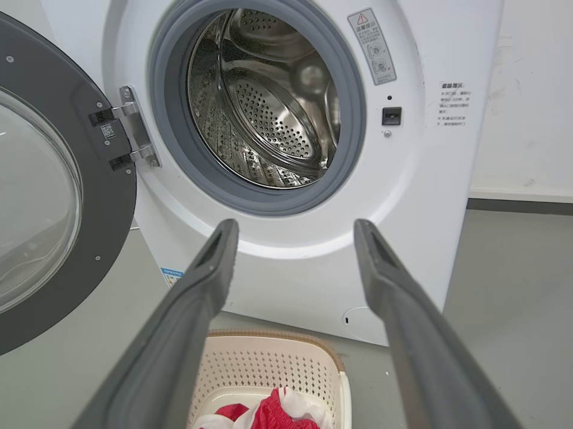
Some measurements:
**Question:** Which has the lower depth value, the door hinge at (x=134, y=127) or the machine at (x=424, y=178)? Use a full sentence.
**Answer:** Of the door hinge at (x=134, y=127) and the machine at (x=424, y=178), the lower depth value goes to the machine.

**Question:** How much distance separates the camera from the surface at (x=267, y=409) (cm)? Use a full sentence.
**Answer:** From the viewpoint of this photo, the surface at (x=267, y=409) is 48.0 centimeters away.

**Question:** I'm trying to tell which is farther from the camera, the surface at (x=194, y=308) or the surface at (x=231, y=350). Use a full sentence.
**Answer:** For the surface at (x=194, y=308) versus the surface at (x=231, y=350), the deeper object is the surface at (x=231, y=350).

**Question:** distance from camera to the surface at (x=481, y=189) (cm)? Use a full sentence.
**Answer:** The distance from the camera to the surface at (x=481, y=189) is 91.9 centimeters.

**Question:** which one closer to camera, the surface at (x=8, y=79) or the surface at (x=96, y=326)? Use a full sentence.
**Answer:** Of the surface at (x=8, y=79) and the surface at (x=96, y=326), the one in front from the camera's view is the surface at (x=8, y=79).

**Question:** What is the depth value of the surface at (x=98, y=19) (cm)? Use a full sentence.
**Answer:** In this image, the depth of the surface at (x=98, y=19) is roughly 41.4 centimeters.

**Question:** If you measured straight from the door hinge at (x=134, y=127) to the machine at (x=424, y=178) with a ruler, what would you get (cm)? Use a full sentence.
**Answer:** The machine at (x=424, y=178) lies at a distance from the door hinge at (x=134, y=127) of about 46.1 centimeters.

